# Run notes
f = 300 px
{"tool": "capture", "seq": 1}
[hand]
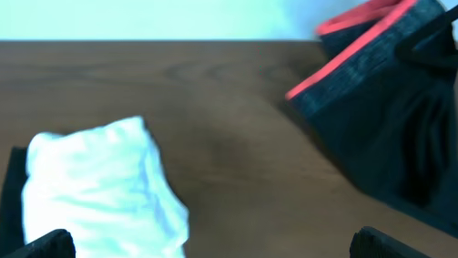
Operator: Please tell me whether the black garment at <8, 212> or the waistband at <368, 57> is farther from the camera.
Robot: the black garment
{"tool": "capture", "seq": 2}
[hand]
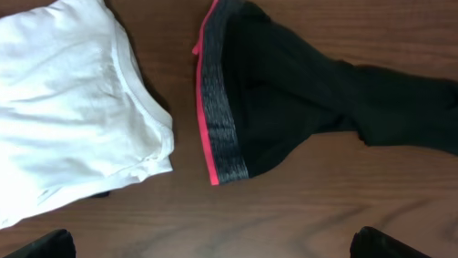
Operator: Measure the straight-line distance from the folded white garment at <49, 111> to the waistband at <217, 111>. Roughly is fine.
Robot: 18 cm
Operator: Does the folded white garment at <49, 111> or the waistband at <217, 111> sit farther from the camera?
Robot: the waistband
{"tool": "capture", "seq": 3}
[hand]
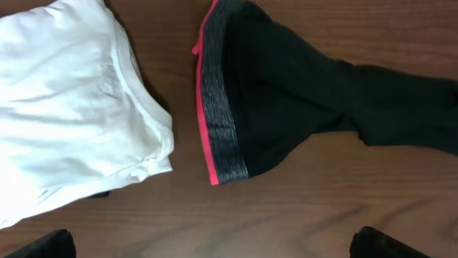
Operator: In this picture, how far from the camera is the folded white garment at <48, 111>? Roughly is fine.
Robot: 29 cm
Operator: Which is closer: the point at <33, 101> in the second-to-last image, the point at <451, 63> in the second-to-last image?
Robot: the point at <33, 101> in the second-to-last image
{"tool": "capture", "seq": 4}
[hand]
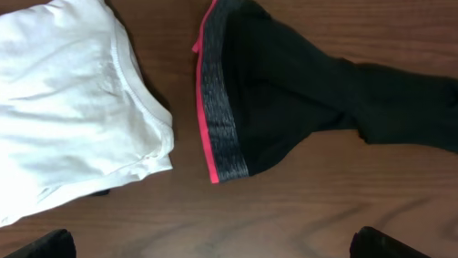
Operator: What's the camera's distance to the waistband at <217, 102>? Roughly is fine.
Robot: 36 cm
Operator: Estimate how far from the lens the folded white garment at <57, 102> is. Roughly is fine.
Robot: 30 cm
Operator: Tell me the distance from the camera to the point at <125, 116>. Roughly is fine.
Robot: 32 cm
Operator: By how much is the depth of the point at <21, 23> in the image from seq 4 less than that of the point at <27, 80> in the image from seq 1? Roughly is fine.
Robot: 27 cm
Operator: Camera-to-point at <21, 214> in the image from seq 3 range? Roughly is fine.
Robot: 27 cm
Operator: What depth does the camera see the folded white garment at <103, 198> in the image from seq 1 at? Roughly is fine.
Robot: 39 cm
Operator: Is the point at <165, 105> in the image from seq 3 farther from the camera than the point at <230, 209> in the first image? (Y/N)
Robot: N
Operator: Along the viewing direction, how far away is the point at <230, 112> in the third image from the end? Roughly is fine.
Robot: 37 cm
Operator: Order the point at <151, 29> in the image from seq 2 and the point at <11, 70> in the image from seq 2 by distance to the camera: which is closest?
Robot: the point at <11, 70> in the image from seq 2
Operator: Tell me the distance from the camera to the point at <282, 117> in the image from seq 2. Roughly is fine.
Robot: 37 cm
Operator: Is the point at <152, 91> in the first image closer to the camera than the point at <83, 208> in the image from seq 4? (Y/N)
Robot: N
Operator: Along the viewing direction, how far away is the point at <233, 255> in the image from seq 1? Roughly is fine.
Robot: 43 cm
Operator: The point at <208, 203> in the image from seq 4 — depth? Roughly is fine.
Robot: 36 cm
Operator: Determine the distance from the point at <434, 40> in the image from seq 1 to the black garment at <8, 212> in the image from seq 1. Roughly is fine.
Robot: 53 cm
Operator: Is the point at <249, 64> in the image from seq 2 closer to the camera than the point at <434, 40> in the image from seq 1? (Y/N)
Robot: N
